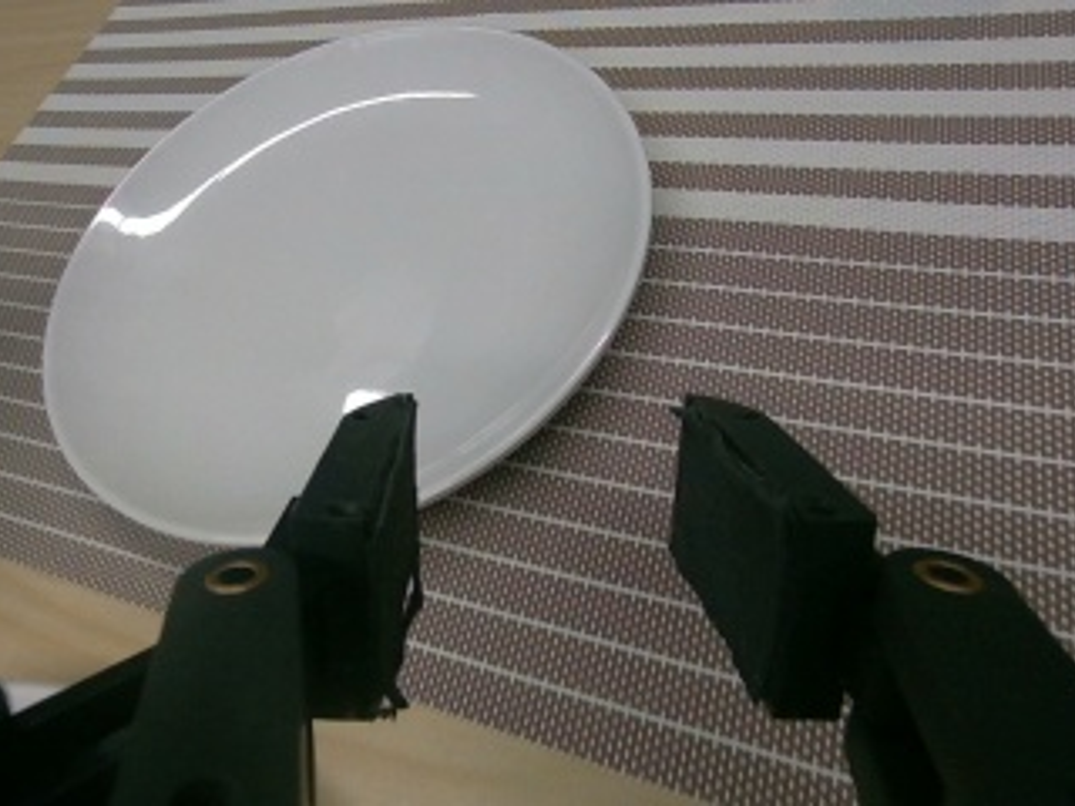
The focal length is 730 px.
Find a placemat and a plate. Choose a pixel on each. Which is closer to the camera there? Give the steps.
Placemat: at (918, 287), depth ≈ 18.9 cm
Plate: at (364, 243), depth ≈ 24.7 cm
Depths: 18.9 < 24.7
Closer: placemat
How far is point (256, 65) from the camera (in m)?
0.321
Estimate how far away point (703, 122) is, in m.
0.236
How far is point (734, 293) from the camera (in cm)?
20.2
